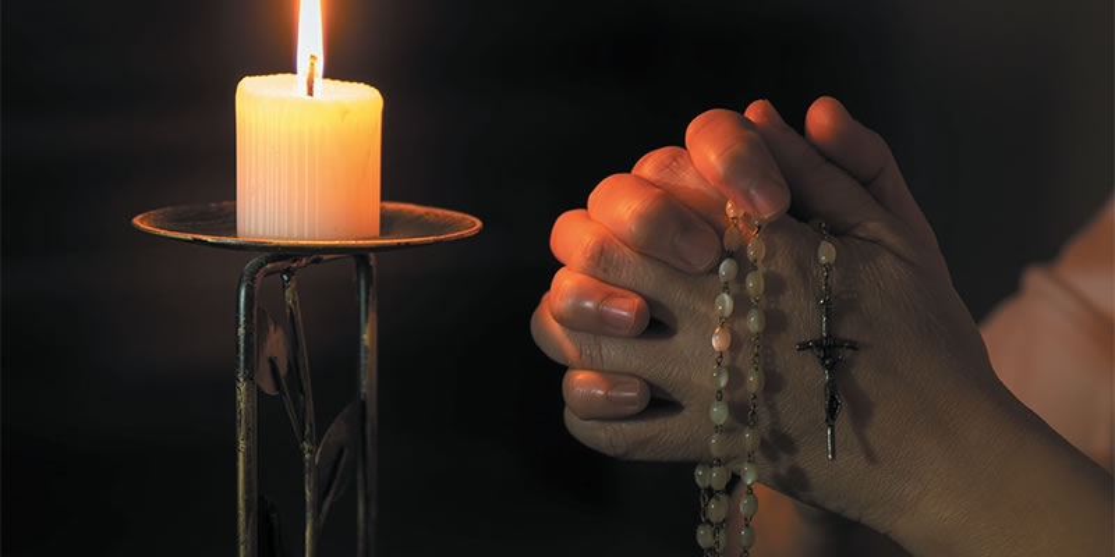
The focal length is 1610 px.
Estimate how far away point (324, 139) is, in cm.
51.3
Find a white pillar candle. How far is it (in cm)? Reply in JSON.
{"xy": [307, 159], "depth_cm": 51.4}
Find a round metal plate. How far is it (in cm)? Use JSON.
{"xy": [390, 229], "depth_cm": 56.5}
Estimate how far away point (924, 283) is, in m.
0.584
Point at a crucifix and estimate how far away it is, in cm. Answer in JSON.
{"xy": [828, 348], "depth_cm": 56.0}
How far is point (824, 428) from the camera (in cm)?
57.5
